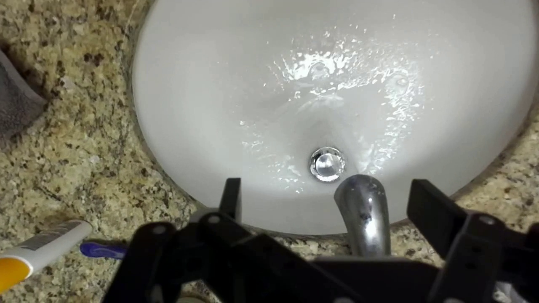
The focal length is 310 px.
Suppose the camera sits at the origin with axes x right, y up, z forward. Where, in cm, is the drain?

(6.0, -1.0, 32.1)

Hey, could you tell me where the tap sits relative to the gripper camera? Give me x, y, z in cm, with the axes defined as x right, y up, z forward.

(7.3, -3.2, 24.8)

